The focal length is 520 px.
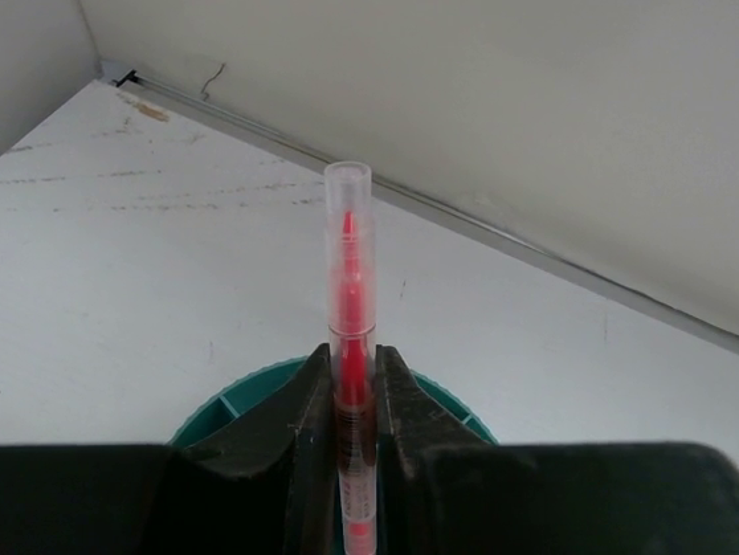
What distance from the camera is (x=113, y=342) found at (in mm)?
305

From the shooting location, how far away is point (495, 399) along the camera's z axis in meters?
0.323

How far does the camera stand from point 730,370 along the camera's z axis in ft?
1.189

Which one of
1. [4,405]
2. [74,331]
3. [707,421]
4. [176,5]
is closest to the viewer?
[4,405]

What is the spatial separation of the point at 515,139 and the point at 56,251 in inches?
12.15

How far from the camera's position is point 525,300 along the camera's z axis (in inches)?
14.48

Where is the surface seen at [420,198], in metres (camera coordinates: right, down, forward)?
(0.041, -0.063, 0.415)

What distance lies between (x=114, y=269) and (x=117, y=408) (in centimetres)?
9.3

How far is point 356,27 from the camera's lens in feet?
1.109

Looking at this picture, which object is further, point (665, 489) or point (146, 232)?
point (146, 232)

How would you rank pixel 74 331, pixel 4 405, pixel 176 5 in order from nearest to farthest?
pixel 4 405, pixel 74 331, pixel 176 5

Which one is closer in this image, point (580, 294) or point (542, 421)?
point (542, 421)

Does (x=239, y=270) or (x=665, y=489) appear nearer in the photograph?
(x=665, y=489)

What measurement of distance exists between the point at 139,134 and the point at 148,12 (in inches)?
3.65

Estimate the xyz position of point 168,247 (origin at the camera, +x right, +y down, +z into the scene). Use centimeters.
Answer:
(-13.3, -2.0, 34.5)

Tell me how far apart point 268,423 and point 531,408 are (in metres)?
0.271

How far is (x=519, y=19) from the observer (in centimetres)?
29.3

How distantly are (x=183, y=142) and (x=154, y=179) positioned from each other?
4.1 centimetres

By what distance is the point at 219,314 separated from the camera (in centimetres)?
32.5

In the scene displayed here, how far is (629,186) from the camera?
0.343 metres

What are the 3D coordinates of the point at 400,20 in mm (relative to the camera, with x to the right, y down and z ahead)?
(19, -157, 323)

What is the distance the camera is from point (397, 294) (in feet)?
1.160

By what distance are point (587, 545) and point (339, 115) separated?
0.397m
